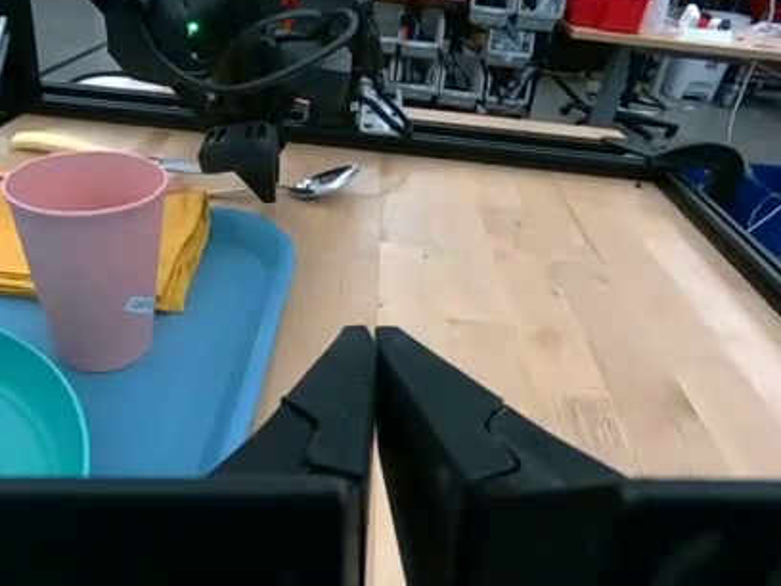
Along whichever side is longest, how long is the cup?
I make the cup about 12.2cm.
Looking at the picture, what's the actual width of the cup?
Best guess: 6.3cm.
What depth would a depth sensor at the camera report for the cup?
It's 35.1cm away.
